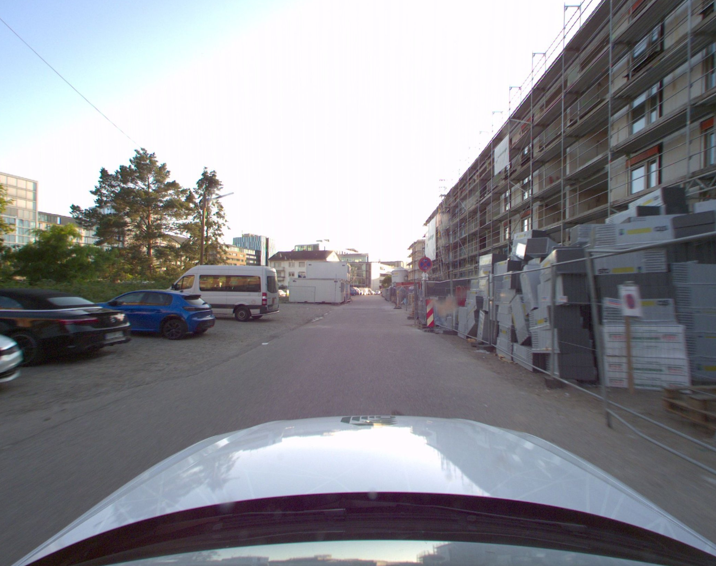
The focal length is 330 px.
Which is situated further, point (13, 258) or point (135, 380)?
point (13, 258)

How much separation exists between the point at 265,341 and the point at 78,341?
15.8 ft

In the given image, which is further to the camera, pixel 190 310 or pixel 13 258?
pixel 13 258

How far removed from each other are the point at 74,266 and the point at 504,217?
29106 millimetres

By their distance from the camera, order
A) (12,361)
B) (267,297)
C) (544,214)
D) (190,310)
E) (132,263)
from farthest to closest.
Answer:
1. (132,263)
2. (544,214)
3. (267,297)
4. (190,310)
5. (12,361)

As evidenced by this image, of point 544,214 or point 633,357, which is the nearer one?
point 633,357

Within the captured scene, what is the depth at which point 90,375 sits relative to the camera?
6125 millimetres

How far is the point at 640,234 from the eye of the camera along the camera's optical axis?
5.20m

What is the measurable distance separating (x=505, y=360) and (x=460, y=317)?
14.1ft

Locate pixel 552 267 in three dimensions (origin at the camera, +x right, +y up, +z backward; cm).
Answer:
(318, 25, -541)

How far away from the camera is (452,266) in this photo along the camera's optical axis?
40.7 m

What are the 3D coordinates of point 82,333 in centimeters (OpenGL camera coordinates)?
(-544, -100, -671)

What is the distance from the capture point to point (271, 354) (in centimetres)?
842

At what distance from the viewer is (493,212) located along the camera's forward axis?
24720mm

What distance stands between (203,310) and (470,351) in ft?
26.8

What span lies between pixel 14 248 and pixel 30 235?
154 centimetres

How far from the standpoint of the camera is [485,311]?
9304mm

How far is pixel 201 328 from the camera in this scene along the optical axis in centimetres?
1088

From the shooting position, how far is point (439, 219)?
4389 cm

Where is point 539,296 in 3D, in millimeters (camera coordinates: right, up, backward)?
(3498, -269, -6398)

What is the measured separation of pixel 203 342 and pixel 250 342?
4.24 ft

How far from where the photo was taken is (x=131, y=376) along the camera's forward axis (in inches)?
240

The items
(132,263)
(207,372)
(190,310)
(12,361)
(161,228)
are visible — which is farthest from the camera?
(161,228)
